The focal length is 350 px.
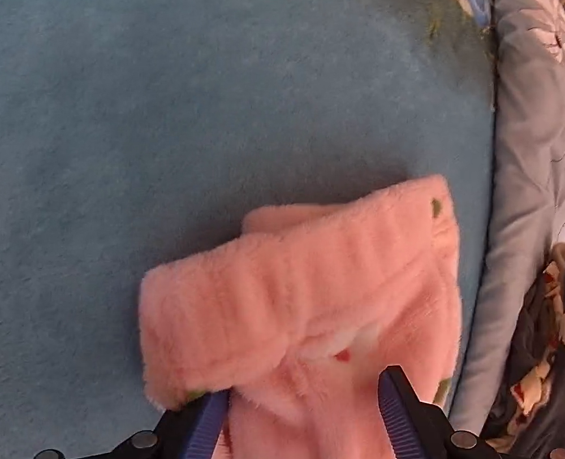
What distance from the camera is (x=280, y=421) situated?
106 mm

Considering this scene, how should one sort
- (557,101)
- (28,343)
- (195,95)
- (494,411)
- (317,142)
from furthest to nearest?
(494,411) → (557,101) → (317,142) → (195,95) → (28,343)

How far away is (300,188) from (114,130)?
0.077 metres

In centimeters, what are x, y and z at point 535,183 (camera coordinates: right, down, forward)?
(26.4, -5.9, 29.5)

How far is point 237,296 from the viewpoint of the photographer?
0.098 meters

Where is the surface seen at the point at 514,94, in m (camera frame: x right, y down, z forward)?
(0.240, -0.154, 0.290)

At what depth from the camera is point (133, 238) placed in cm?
9.6

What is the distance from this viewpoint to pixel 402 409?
0.085 m

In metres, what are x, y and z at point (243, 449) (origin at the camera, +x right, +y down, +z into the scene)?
(-0.015, 0.078, 0.106)

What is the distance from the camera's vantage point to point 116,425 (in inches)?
3.73

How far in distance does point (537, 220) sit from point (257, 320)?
35.5 centimetres

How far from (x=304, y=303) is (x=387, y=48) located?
0.150 m

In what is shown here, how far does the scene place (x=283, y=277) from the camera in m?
0.105

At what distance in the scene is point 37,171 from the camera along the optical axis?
0.244 ft

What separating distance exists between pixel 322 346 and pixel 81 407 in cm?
8.3

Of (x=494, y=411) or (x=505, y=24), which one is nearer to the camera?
(x=505, y=24)

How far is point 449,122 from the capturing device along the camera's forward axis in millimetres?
236

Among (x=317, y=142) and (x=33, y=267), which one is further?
(x=317, y=142)

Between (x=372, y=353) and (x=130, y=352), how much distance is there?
8.6 centimetres

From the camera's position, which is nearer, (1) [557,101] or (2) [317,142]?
(2) [317,142]

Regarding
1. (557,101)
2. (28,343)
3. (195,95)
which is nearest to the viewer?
(28,343)

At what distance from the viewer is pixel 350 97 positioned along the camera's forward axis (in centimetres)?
15.5
